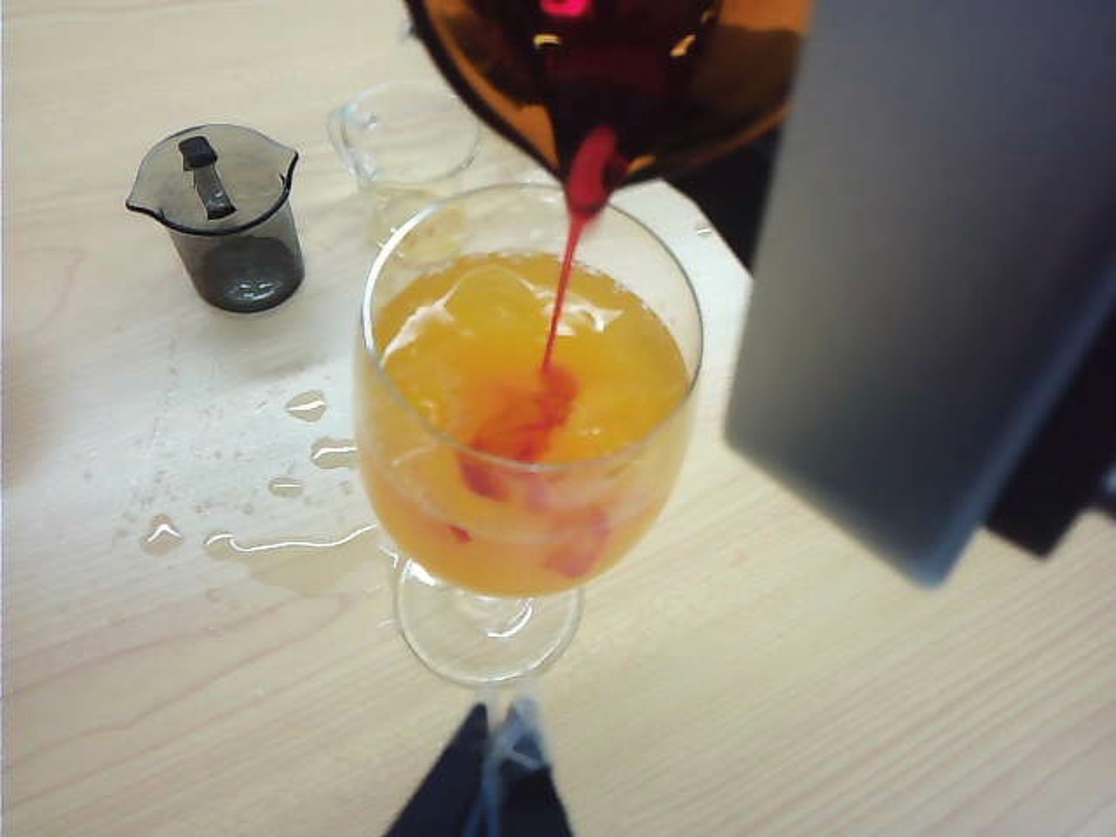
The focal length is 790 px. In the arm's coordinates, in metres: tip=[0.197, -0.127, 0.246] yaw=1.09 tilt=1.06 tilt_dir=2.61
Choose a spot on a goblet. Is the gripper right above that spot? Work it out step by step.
Goblet: pixel (523, 401)
Spot straight below the gripper: below the picture
Error right in the picture: about 0.001 m
Error up in the picture: about 0.073 m
Picture right, in the arm's axes = (cos(yaw), sin(yaw)) = (cos(1.09), sin(1.09)) = (0.462, 0.887)
Picture up, in the arm's axes = (-sin(yaw), cos(yaw)) = (-0.887, 0.462)
Move = error right * picture right + error up * picture up = 0.001 * (0.462, 0.887) + 0.073 * (-0.887, 0.462) = (-0.064, 0.035) m
Goal = tip + move = (0.197, -0.127) + (-0.064, 0.035) = (0.133, -0.092) m
Length of the move = sqrt((-0.064)^2 + 0.035^2) = 0.073 m
Lined up (within 0.02 m)? 0.073 >= 0.02, so no
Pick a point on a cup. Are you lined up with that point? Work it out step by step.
Cup: pixel (593, 53)
Spot straight below the gripper: below the picture
Error right in the picture: about 0.007 m
Error up in the picture: about 0.090 m
Picture right, in the arm's axes = (cos(yaw), sin(yaw)) = (cos(1.09), sin(1.09)) = (0.462, 0.887)
Picture up, in the arm's axes = (-sin(yaw), cos(yaw)) = (-0.887, 0.462)
Move = error right * picture right + error up * picture up = 0.007 * (0.462, 0.887) + 0.090 * (-0.887, 0.462) = (-0.077, 0.048) m
Goal = tip + move = (0.197, -0.127) + (-0.077, 0.048) = (0.120, -0.079) m
Length of the move = sqrt((-0.077)^2 + 0.048^2) = 0.091 m
Lined up (within 0.02 m)? 0.091 >= 0.02, so no
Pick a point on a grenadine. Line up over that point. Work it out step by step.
Grenadine: pixel (593, 171)
Spot straight below the gripper: below the picture
Error right in the picture: about 0.008 m
Error up in the picture: about 0.073 m
Picture right, in the arm's axes = (cos(yaw), sin(yaw)) = (cos(1.09), sin(1.09)) = (0.462, 0.887)
Picture up, in the arm's axes = (-sin(yaw), cos(yaw)) = (-0.887, 0.462)
Move = error right * picture right + error up * picture up = 0.008 * (0.462, 0.887) + 0.073 * (-0.887, 0.462) = (-0.061, 0.041) m
Goal = tip + move = (0.197, -0.127) + (-0.061, 0.041) = (0.136, -0.086) m
Length of the move = sqrt((-0.061)^2 + 0.041^2) = 0.073 m
Lined up before moving (within 0.02 m)? 0.073 >= 0.02, so no
